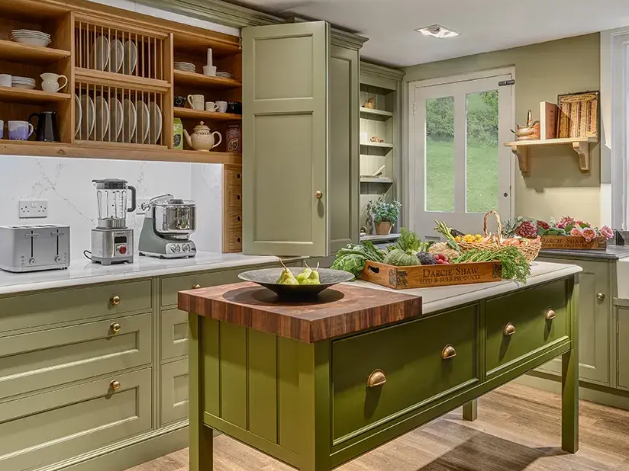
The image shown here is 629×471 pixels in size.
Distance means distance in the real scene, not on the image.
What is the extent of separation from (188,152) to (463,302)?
1927mm

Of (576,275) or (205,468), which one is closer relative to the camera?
(205,468)

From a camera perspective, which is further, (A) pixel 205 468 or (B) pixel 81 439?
(B) pixel 81 439

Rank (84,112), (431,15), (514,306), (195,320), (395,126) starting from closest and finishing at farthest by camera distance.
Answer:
(195,320), (514,306), (84,112), (431,15), (395,126)

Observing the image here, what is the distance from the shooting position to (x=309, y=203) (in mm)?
3649

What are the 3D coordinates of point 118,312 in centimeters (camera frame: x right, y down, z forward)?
(-94, 37, 283)

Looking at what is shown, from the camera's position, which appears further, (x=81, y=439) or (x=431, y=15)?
(x=431, y=15)

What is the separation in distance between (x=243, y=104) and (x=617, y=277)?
8.21ft

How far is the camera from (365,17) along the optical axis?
4.00 m

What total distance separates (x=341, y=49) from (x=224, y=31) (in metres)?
0.98

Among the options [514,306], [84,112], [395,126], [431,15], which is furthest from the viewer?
[395,126]

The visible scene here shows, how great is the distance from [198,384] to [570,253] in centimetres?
283

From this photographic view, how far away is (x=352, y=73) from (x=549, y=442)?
2727mm

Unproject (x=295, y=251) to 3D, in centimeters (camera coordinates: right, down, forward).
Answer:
(-12, 10, 369)

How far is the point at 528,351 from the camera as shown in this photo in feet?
8.80

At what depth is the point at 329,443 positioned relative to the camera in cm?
173

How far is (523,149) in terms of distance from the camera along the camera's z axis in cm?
475

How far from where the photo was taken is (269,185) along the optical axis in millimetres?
3712

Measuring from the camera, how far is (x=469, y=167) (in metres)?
5.23

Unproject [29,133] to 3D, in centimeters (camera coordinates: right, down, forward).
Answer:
(-140, -50, 287)

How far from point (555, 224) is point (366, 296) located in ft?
9.58

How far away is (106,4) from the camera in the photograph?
304 cm

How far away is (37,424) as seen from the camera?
2.59 metres
